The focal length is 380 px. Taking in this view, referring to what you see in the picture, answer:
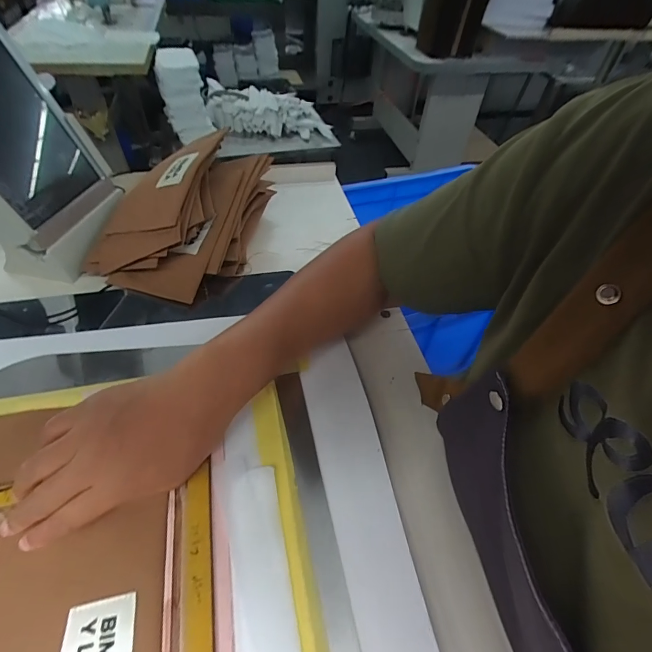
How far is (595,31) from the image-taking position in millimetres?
1690

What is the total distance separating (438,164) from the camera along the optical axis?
2.225 metres

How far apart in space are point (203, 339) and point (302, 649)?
0.852 feet

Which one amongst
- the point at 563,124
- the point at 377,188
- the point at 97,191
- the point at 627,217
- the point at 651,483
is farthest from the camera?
the point at 377,188

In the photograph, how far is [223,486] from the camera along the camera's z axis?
285mm

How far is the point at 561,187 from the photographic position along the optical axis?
217 millimetres

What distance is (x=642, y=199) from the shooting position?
0.602 feet

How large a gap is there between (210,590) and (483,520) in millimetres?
182

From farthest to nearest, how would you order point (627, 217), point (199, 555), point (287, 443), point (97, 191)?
point (97, 191) > point (287, 443) > point (199, 555) > point (627, 217)

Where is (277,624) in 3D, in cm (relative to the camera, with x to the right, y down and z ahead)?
(-3.1, 19.2, 24.1)

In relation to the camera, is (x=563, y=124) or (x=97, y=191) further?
(x=97, y=191)

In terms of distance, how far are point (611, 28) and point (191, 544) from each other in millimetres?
2526

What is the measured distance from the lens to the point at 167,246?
0.404 metres

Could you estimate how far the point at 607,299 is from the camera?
0.193m

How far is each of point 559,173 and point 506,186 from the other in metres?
0.033

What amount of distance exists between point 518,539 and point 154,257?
40.6 centimetres

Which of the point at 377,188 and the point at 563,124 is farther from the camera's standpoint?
the point at 377,188

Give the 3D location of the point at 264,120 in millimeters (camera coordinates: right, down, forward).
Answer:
(-257, -853, 1557)

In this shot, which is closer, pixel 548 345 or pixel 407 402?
pixel 548 345

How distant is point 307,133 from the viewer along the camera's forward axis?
156.1cm

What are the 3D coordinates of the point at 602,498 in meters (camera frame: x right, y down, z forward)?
(0.126, 0.079, 0.172)

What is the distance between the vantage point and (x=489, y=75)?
5.658 feet

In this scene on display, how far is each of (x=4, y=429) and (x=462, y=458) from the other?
14.19 inches
